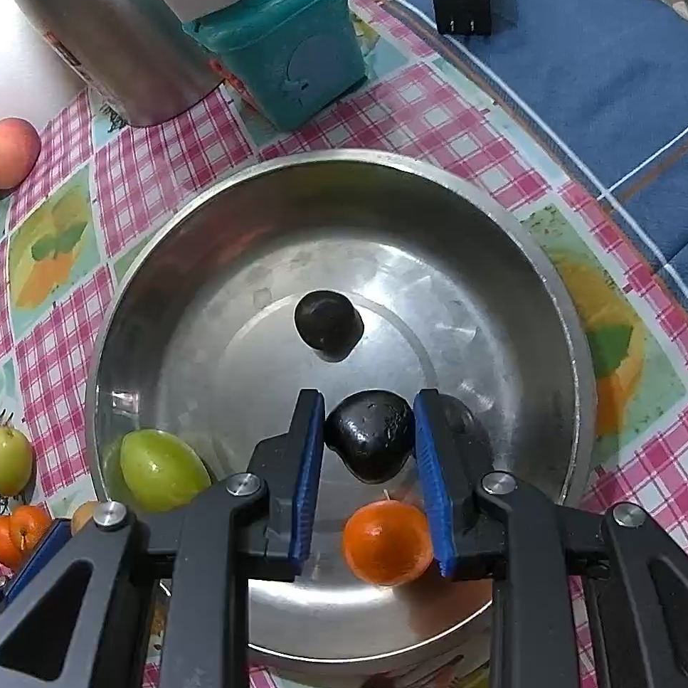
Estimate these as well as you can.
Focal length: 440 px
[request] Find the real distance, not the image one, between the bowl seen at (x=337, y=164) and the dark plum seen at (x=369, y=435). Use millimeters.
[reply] 133 mm.
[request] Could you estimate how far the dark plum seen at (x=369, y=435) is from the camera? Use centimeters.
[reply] 11.1 cm.
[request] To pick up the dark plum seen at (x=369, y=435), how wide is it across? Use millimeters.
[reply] 24 mm.
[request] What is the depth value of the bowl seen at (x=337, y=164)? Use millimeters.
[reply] 200 mm.
